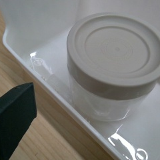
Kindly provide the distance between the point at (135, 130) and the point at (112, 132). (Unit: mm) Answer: 26 millimetres
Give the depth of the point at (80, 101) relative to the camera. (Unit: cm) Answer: 14.6 centimetres
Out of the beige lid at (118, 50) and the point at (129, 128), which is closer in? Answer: The beige lid at (118, 50)
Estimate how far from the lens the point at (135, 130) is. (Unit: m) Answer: 0.159 metres
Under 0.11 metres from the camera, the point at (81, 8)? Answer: Nope
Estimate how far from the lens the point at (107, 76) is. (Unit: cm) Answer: 9.2 centimetres
